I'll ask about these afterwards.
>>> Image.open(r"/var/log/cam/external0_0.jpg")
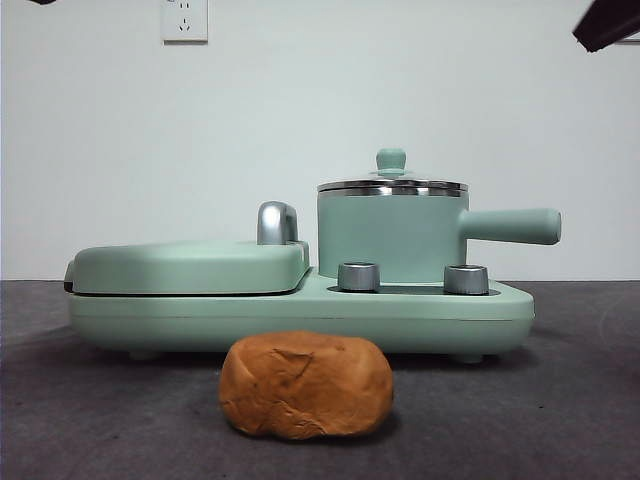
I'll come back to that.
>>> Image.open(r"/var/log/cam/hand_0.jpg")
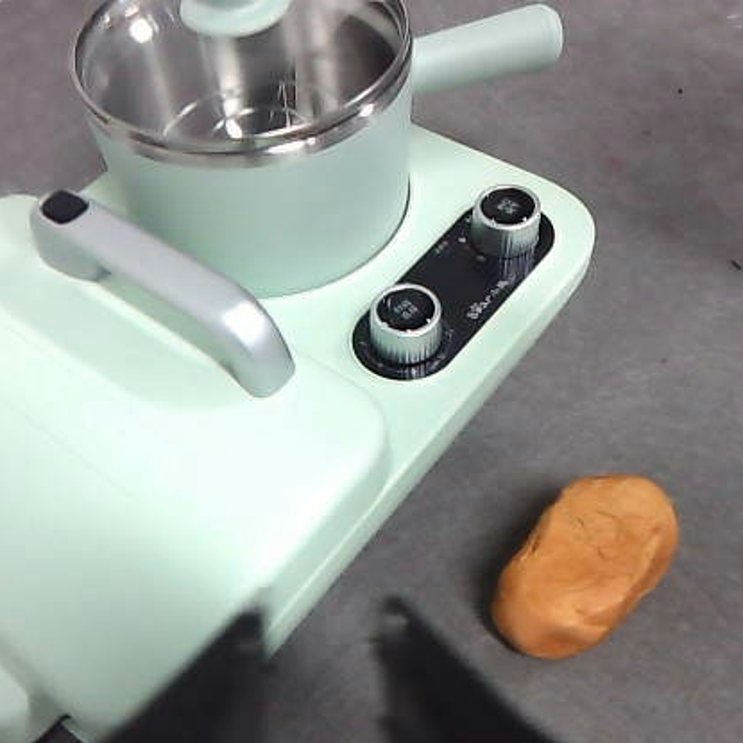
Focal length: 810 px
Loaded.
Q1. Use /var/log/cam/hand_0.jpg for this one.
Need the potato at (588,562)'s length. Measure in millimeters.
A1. 90 millimetres.

